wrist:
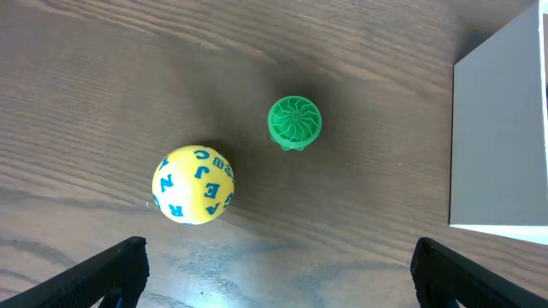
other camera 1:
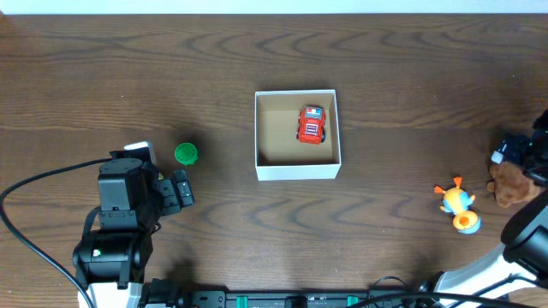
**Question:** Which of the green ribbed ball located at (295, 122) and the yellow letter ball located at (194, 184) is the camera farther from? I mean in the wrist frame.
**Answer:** the green ribbed ball

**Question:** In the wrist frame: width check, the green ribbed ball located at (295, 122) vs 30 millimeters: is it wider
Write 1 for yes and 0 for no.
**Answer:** 1

